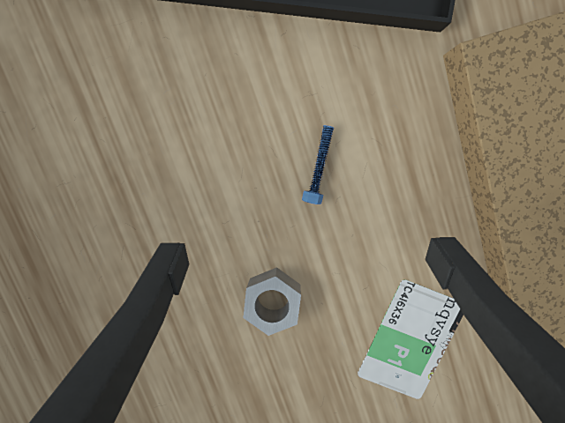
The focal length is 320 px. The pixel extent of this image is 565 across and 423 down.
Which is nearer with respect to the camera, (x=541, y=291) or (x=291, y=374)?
(x=541, y=291)

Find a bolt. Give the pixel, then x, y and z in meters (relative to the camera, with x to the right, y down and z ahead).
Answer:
(319,169), at (0.025, -0.029, 0.222)

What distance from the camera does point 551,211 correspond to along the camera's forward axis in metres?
0.207

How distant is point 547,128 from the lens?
19.9cm

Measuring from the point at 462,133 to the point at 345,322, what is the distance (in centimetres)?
16.0

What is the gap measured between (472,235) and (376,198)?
7.6 centimetres

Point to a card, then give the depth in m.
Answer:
[411, 339], 0.247 m

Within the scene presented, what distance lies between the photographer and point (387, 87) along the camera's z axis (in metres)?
0.222

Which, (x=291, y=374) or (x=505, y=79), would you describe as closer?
(x=505, y=79)

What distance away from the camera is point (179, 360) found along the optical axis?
256 mm

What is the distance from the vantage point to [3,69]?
0.227 metres

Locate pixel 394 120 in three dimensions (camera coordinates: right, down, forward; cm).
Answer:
(7.8, -6.4, 22.5)

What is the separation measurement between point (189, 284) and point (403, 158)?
0.605ft

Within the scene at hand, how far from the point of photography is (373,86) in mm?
222

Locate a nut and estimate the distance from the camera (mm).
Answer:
(270, 316), 236 mm

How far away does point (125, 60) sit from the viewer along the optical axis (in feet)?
0.736

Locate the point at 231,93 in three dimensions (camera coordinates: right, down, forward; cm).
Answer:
(-3.6, -8.3, 22.5)

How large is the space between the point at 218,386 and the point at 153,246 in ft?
0.408

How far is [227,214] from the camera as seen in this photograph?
238mm

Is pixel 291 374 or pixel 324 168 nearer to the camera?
pixel 324 168
